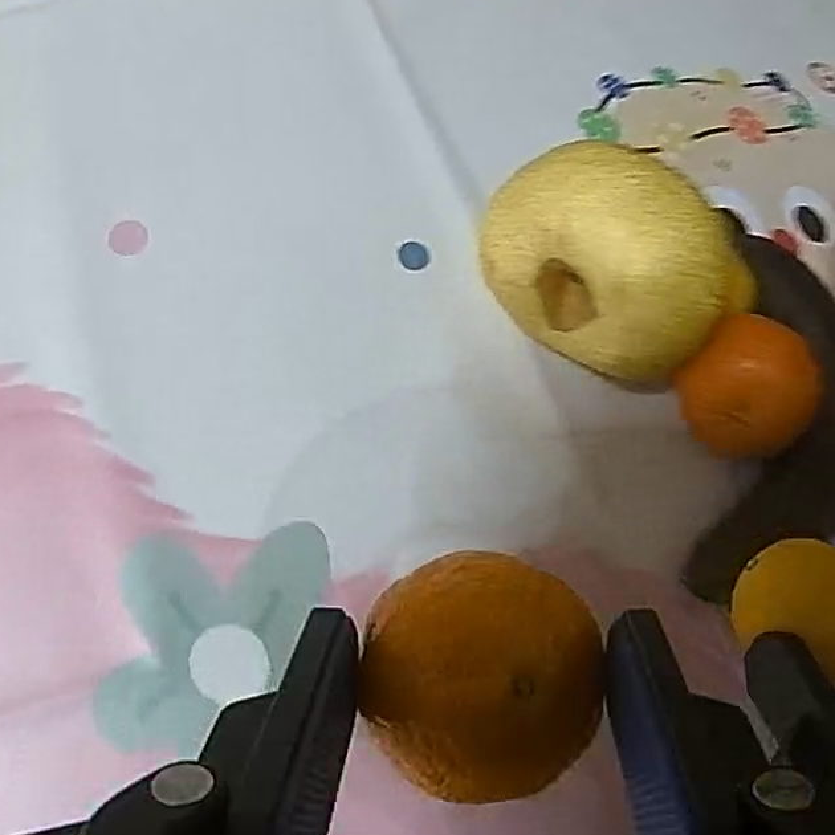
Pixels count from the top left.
Q: I'm about to grab the yellow pear-like fruit at (610, 261). How wide is it?
a: 6.9 cm
b: 4.3 cm
c: 2.6 cm
d: 1.6 cm
A: a
